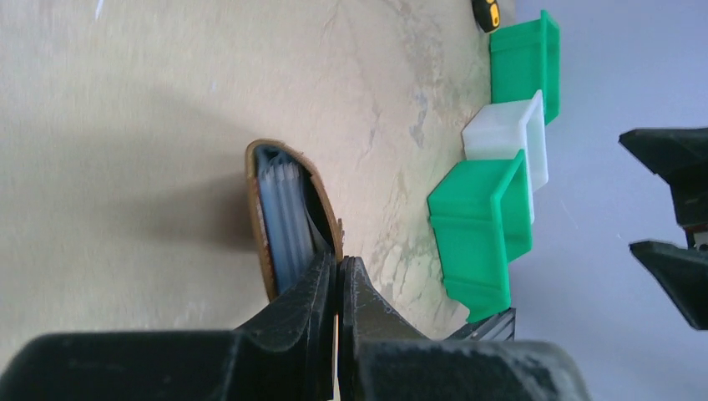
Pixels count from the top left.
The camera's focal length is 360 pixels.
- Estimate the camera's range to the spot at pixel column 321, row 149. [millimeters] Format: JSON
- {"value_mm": 266}
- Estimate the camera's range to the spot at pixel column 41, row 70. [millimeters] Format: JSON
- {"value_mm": 140}
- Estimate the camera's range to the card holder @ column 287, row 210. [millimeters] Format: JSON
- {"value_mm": 141}
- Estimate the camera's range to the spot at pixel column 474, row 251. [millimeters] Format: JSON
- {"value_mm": 392}
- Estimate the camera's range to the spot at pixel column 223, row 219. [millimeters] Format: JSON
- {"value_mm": 206}
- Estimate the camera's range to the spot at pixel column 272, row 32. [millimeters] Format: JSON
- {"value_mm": 228}
